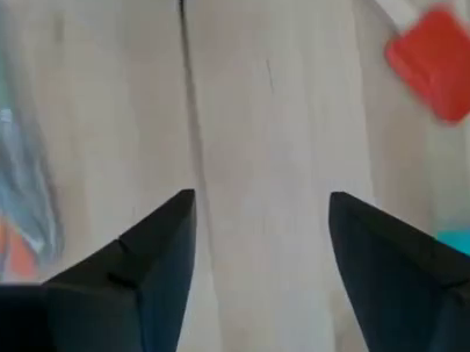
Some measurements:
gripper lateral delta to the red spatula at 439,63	right: 154 mm
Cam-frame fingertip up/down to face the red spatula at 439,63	up
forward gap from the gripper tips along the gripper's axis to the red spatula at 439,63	207 mm
